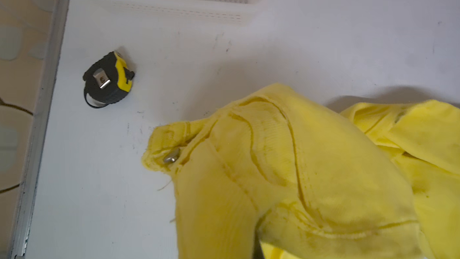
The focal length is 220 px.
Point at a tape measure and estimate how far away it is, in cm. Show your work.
Position in the image: (109, 76)
Opposite edges: (92, 65), (120, 100)
Size in pixels = √((120 − 92)² + (100 − 65)²) = 45 px
Actual size ≈ 7.3 cm
Distance = focal length × actual size ÷ size in pixels = 220 × 7.3 ÷ 45 = 35.7 cm
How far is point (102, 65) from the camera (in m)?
0.36
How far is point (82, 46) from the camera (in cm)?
40.9
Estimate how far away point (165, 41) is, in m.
0.40
